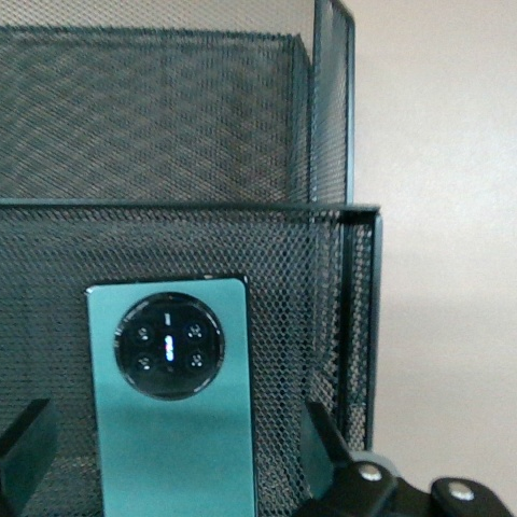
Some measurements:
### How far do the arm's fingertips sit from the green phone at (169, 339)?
The fingertips are 3.0 centimetres from the green phone at (169, 339).

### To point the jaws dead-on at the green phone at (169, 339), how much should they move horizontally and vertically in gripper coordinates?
The sideways and vertical offset from the gripper's axis to the green phone at (169, 339) is 0.6 centimetres left and 2.4 centimetres up.

